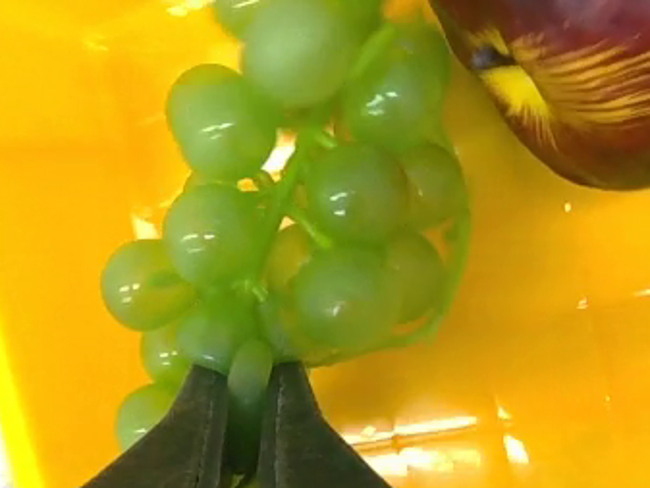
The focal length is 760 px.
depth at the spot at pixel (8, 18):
18.2 centimeters.
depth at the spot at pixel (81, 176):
19.6 centimeters.
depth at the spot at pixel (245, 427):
10.8 centimeters.
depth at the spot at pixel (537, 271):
18.5 centimeters.
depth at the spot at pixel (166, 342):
13.7 centimeters.
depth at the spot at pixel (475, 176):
18.7 centimeters.
